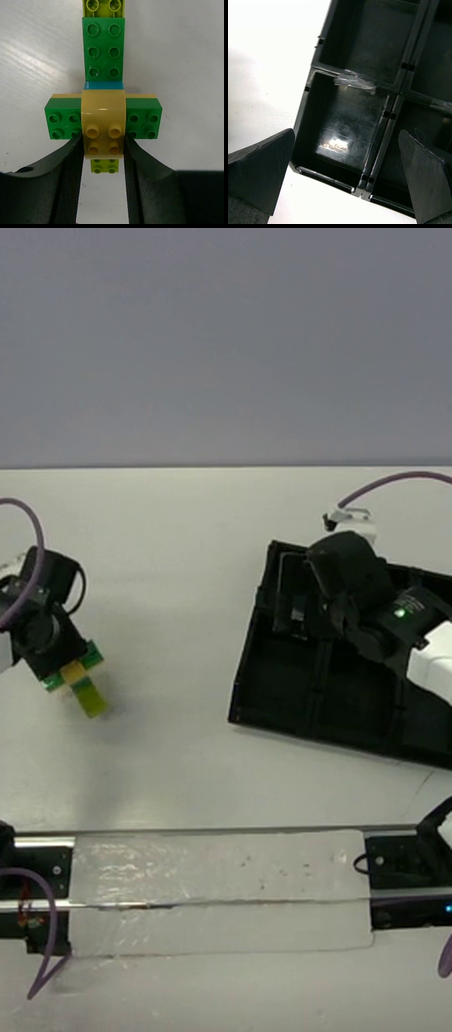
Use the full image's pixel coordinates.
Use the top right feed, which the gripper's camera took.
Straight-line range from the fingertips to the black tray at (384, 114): 9.9 cm.
